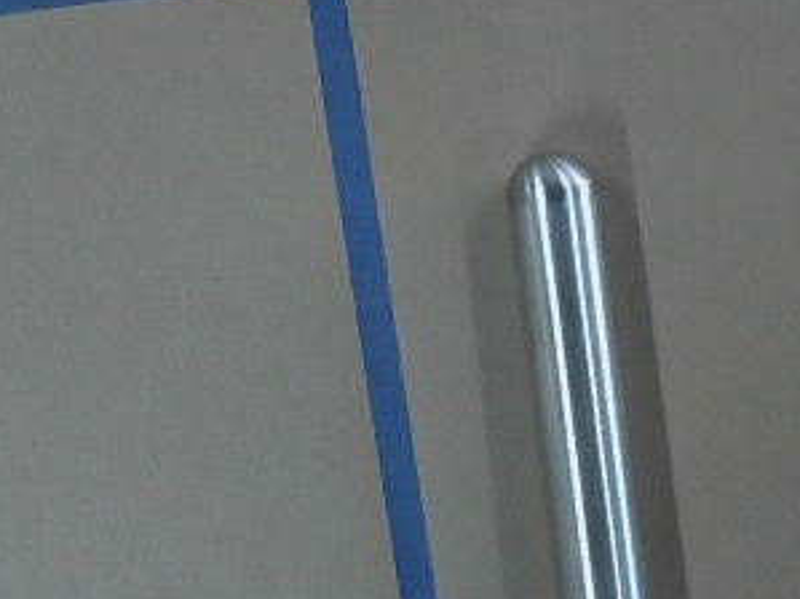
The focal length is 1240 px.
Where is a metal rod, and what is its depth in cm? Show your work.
Position in the image: (552, 193)
Edges: (549, 483), (626, 473)
Size in the image = √((626 - 549)² + (483 - 473)²) = 78 px
Actual size ≈ 2.1 cm
Depth = focal length · actual size / size in the image = 1240 · 2.1 / 78 = 33.4 cm
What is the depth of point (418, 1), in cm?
32.8
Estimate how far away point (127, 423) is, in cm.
32.8
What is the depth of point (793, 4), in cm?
33.7
